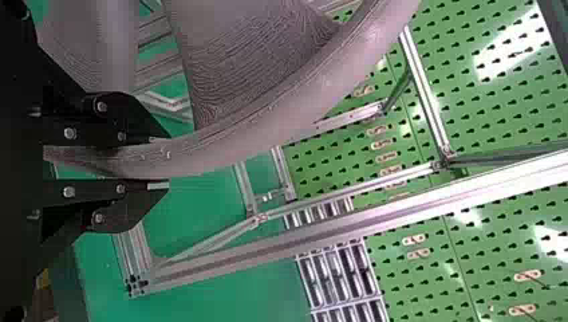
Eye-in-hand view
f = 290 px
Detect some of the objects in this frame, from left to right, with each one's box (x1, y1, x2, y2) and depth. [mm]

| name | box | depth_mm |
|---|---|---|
| aluminum profile frame | [114, 28, 568, 297] | 271 |
| small metal bracket | [249, 213, 269, 231] | 622 |
| small metal bracket | [255, 186, 289, 204] | 733 |
| green perforated panel | [284, 0, 568, 322] | 963 |
| metal roller track | [285, 197, 388, 322] | 894 |
| small metal bracket | [431, 161, 446, 172] | 561 |
| small metal bracket | [441, 144, 457, 158] | 559 |

